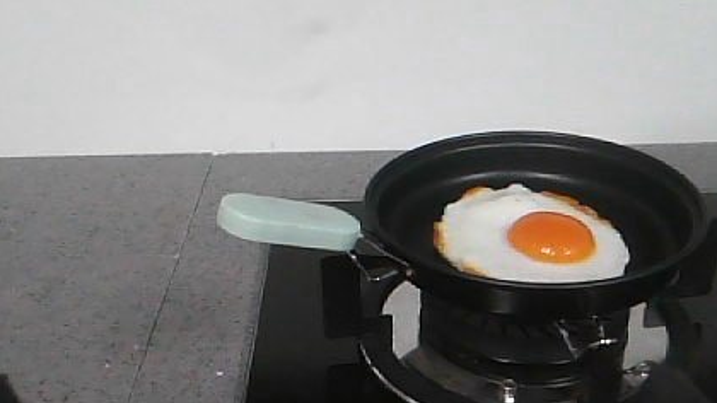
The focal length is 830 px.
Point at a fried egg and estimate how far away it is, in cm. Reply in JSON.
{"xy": [512, 233], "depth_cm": 41.6}
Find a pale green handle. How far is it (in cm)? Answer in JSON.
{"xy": [280, 221], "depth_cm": 34.6}
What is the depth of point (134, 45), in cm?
65.5
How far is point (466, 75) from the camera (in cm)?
67.1
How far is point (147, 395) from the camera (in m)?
0.44
